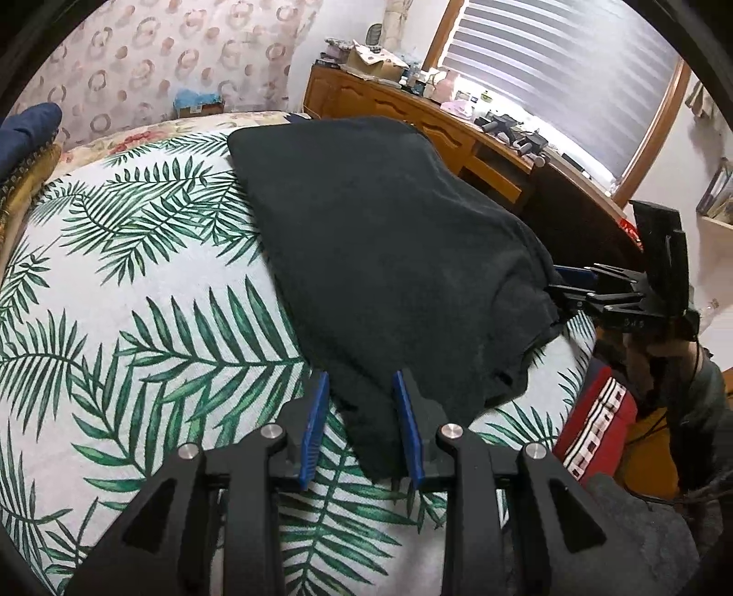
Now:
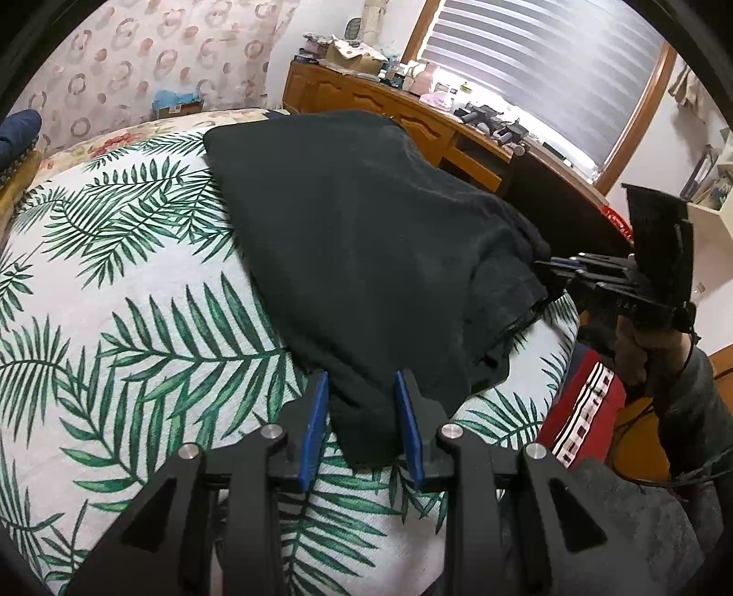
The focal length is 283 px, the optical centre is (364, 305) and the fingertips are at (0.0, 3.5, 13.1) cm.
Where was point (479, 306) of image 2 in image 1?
[502, 322]
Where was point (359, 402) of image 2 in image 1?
[375, 413]
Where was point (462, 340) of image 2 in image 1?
[481, 354]
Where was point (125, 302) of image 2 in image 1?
[146, 301]
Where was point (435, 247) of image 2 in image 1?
[459, 260]
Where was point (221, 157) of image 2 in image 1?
[245, 160]
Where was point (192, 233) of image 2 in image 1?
[216, 235]
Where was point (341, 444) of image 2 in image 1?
[357, 454]
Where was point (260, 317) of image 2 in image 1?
[284, 324]
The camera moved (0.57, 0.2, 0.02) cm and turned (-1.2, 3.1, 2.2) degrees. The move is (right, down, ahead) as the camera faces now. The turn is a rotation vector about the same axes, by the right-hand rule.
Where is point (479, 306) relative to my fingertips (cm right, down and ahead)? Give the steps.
Match in image 1: (502, 322)
Lens distortion: small
Without the rotation = (502, 322) rotated by (1.2, -3.1, -2.2) degrees = (484, 311)
Parallax in x = 484 − 479 = 5 px, too small to triangulate
Depth ≈ 17.1 cm
Right of the camera ≈ 7.4 cm
Down from the camera ≈ 0.1 cm
Offset = (right, down, depth) − fingertips = (7.4, 0.1, 17.1) − (0.0, 3.5, 13.1) = (7.4, -3.4, 4.0) cm
Would closing now pinch that exact spot? no
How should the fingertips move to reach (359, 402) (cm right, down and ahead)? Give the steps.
Match in image 1: (375, 413)
Lens distortion: too large to triangulate
Depth ≈ 11.8 cm
Right of the camera ≈ -0.2 cm
Down from the camera ≈ 4.3 cm
Offset = (right, down, depth) − fingertips = (-0.2, 4.3, 11.8) − (0.0, 3.5, 13.1) = (-0.2, 0.8, -1.3) cm
Would closing now pinch that exact spot? yes
